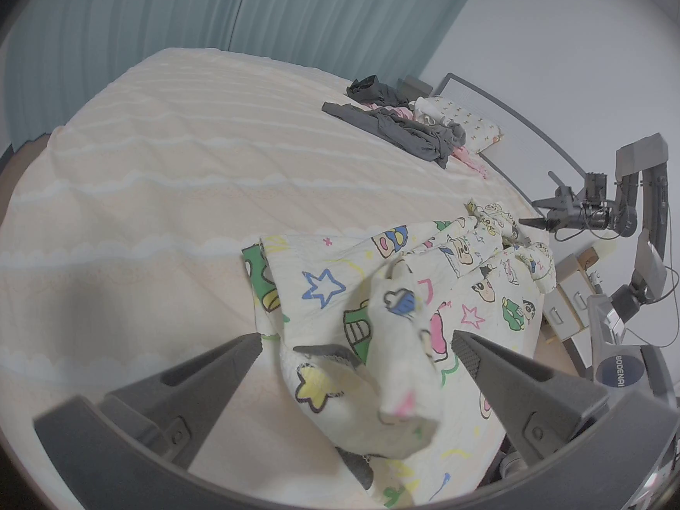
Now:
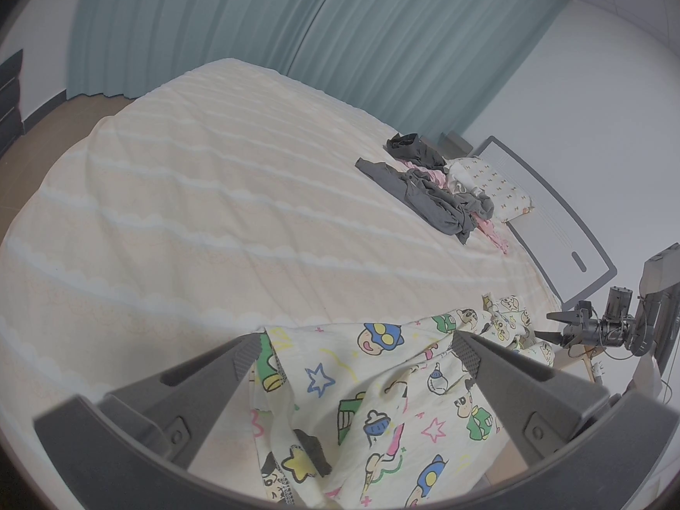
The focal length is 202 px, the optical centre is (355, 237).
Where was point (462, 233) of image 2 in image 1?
[441, 157]
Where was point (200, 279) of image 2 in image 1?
[193, 214]
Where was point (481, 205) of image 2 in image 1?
[453, 133]
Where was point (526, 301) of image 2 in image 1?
[515, 216]
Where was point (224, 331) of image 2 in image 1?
[231, 256]
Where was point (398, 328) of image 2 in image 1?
[405, 227]
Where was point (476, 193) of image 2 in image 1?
[446, 123]
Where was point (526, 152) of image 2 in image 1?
[487, 83]
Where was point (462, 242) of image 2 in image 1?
[442, 166]
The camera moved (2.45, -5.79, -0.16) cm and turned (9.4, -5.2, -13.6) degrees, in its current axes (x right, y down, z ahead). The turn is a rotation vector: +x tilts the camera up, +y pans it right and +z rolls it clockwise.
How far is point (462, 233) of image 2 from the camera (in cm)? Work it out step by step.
In image 1: (441, 157)
Lens distortion: too large to triangulate
Estimated depth ≈ 51.0 cm
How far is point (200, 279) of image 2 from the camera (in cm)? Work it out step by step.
In image 1: (193, 214)
Lens distortion: too large to triangulate
Estimated depth ≈ 14.4 cm
